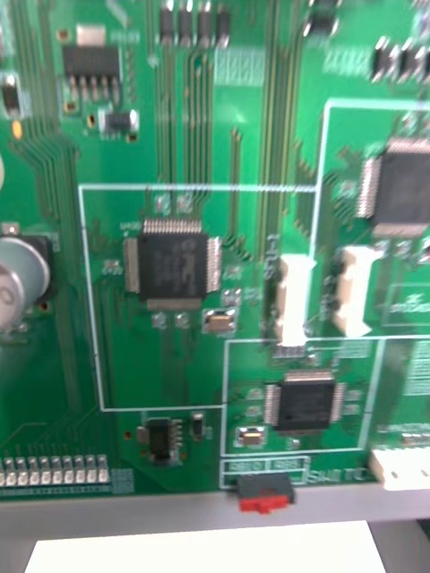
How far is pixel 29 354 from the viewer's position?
54 mm

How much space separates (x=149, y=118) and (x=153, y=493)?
0.063 m

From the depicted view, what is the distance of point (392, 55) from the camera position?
4.3cm

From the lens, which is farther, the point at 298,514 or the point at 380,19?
the point at 298,514

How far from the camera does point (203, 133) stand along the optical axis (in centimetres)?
4.5

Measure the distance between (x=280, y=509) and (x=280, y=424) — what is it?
22 mm

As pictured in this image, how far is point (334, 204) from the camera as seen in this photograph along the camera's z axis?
49 millimetres

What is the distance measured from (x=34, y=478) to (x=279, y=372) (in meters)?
0.047

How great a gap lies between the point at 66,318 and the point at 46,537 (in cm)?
4.7

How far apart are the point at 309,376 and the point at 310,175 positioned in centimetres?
3.2

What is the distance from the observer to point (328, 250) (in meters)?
0.051

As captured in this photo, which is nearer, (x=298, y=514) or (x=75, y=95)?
(x=75, y=95)

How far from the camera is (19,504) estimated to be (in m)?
0.064

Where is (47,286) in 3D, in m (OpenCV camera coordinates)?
(-0.023, 0.000, 0.050)

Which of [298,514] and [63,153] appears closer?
[63,153]

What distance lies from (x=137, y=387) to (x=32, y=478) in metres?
0.027

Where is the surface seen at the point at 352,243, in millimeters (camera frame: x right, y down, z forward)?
(21, -6, 51)

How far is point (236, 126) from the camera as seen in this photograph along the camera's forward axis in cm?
4.5

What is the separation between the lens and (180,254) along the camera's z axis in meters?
0.050

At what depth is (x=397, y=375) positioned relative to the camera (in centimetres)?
6.0

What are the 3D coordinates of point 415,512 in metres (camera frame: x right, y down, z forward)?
(0.043, 0.047, 0.072)
